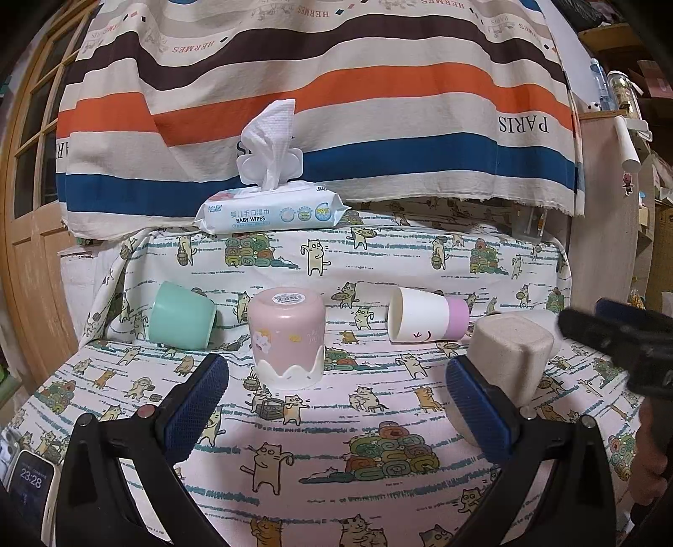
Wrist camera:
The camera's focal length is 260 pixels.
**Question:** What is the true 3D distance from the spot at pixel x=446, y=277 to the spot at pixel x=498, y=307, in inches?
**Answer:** Approximately 6.9 in.

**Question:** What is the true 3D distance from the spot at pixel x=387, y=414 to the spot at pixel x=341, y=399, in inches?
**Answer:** Approximately 2.0 in.

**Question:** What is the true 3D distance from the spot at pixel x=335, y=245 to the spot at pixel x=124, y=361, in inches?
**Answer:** Approximately 13.9 in.

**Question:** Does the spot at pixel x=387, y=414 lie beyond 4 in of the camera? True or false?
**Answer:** true

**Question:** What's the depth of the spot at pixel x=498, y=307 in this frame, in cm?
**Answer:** Approximately 46.0 cm.

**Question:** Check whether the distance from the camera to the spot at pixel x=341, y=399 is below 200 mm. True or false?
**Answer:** false

